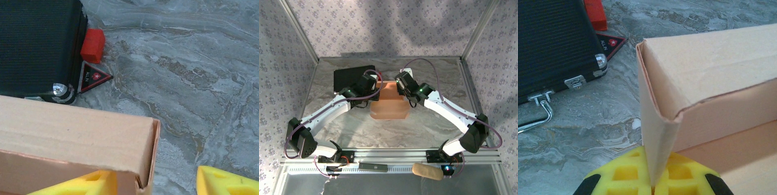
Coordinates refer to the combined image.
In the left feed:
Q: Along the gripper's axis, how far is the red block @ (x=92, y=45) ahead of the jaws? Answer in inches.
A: 12.0 inches
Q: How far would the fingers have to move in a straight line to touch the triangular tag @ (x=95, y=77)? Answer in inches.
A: 11.9 inches
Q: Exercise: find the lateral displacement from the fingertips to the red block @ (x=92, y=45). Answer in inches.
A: 4.6 inches left
